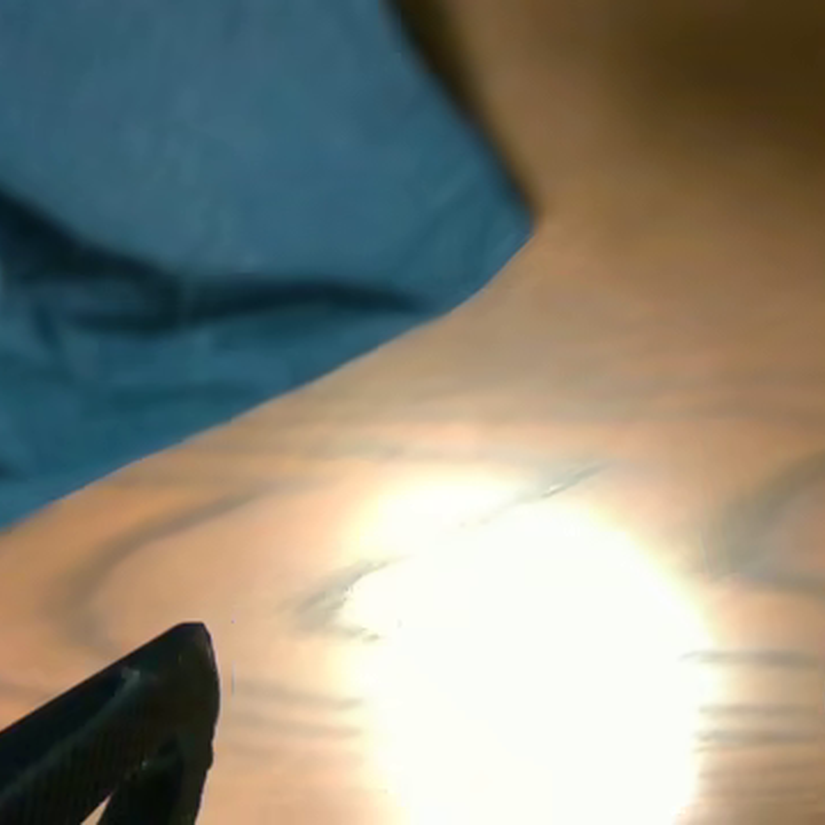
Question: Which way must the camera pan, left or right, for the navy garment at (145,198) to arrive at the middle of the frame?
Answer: left

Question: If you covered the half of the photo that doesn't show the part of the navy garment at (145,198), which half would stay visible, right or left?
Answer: left

